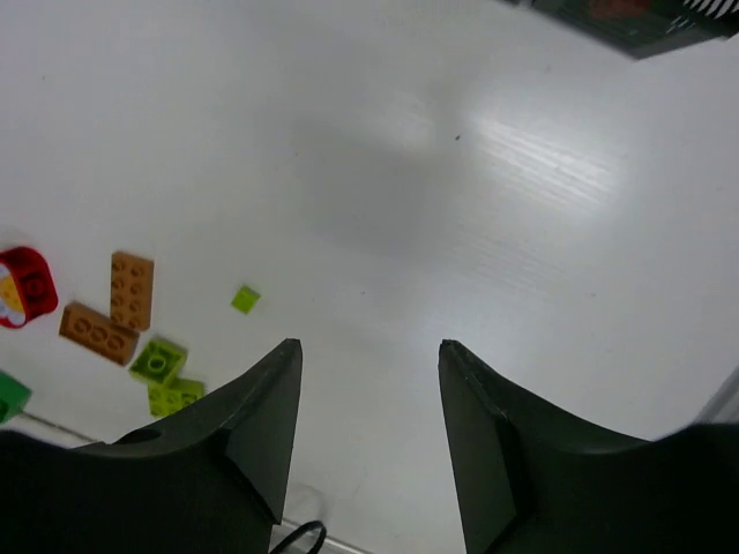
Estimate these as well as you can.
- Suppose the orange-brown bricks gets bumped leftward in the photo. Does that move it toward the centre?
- no
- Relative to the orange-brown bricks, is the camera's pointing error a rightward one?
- yes
